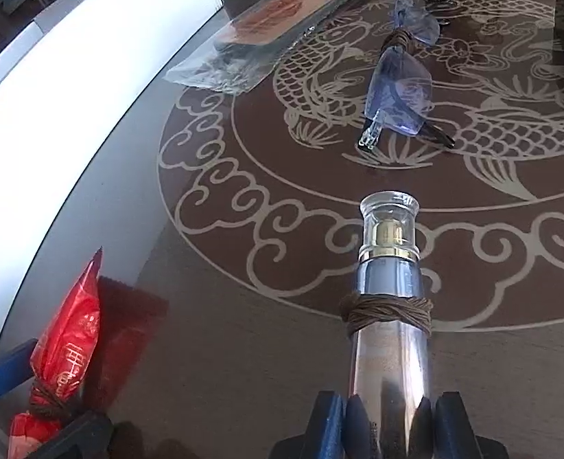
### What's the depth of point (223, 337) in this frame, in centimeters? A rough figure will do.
The depth is 16 cm.

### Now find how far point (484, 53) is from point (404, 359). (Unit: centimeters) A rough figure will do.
Estimated: 18 cm.

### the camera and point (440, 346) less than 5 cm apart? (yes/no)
No.

